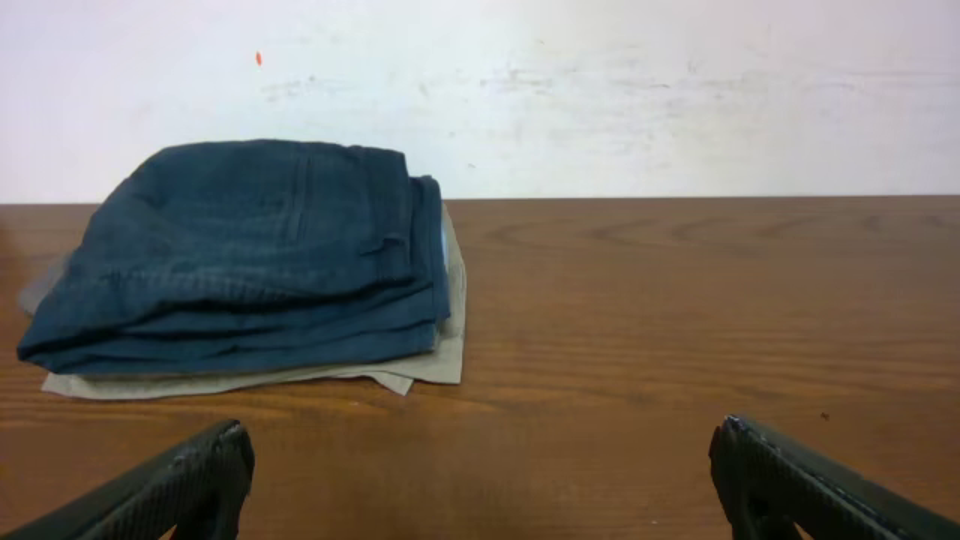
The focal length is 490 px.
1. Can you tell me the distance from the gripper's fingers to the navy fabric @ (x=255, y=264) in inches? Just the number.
10.2
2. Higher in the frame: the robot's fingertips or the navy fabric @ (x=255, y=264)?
the navy fabric @ (x=255, y=264)
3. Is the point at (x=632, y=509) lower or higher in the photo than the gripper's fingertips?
lower
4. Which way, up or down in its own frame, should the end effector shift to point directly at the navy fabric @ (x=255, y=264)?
down
